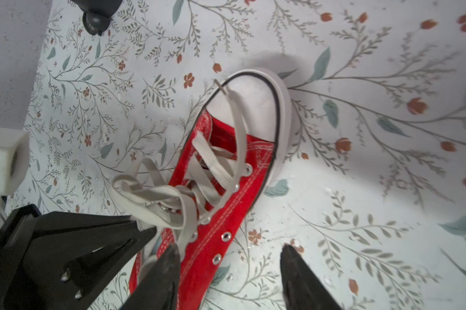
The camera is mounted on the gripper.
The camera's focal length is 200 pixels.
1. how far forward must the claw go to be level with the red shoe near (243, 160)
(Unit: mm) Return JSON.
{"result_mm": 63}
